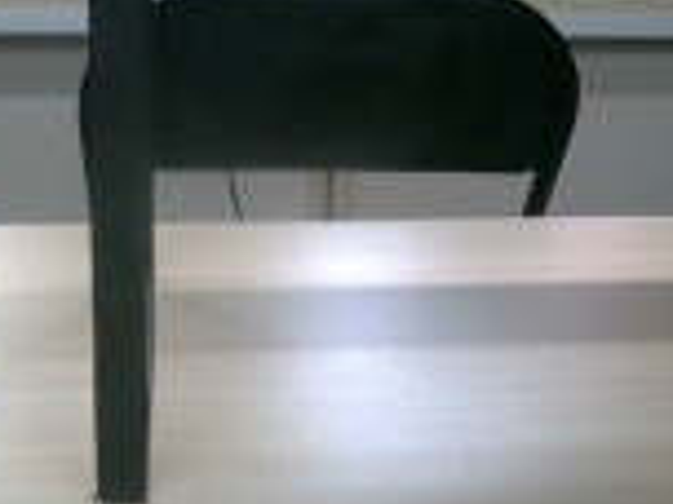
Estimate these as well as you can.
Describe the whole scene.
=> A pale, light wood-toned surface fills the lower part of the view, with a bright reflection and a greyish band across it. Beyond its far edge is a large black shape with a rounded right side that looks like a chair back, in front of a grey background. A dark upright post stands at the left.
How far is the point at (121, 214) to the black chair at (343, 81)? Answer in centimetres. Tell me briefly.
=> About 57.9 centimeters, straight-line.
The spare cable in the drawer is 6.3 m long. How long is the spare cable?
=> The spare cable is 6.3 m long.
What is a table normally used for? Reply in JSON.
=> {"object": "table", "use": "holding things on a flat surface"}
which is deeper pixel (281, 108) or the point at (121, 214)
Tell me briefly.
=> Pixel (281, 108) lies farther out.
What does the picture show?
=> It shows a bare light-coloured tabletop with a dark post at the left and what looks like a black chair back behind it.
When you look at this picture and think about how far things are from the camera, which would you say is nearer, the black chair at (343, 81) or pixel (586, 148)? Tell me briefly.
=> The closer one is the black chair at (343, 81).
